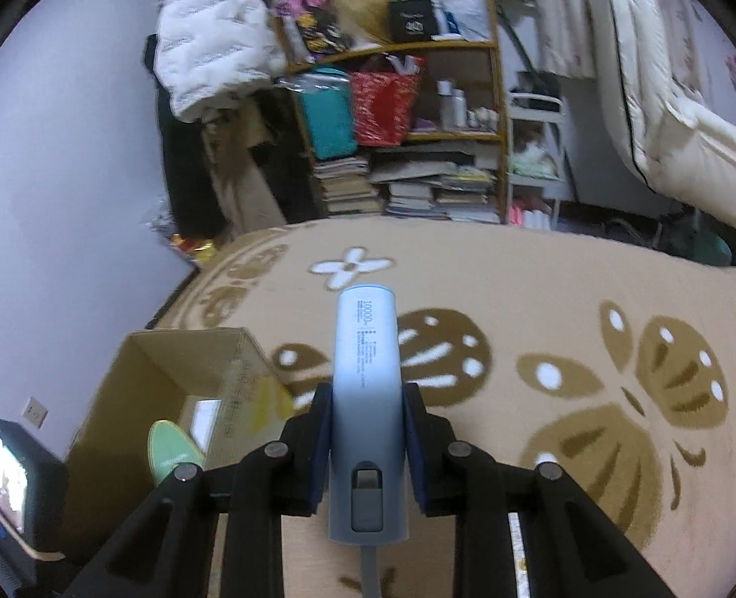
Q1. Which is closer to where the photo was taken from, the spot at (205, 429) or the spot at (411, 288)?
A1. the spot at (205, 429)

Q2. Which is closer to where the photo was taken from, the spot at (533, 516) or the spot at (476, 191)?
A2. the spot at (533, 516)

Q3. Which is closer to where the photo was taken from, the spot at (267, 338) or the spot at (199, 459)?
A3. the spot at (199, 459)

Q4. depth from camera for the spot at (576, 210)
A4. roughly 110.9 centimeters

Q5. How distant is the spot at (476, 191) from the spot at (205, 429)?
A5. roughly 109.0 centimeters

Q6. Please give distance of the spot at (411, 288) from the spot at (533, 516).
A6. roughly 30.8 centimeters

